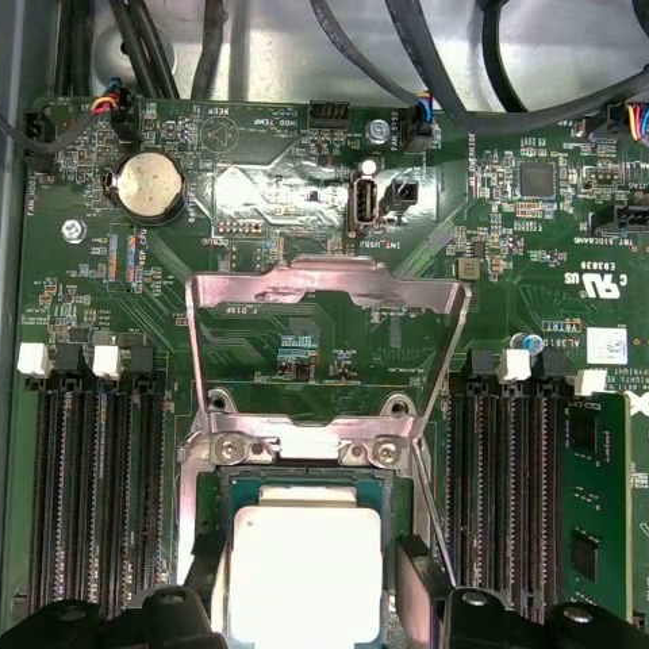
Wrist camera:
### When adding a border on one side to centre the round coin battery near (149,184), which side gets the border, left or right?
Left.

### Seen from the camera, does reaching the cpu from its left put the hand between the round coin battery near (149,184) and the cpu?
Yes.

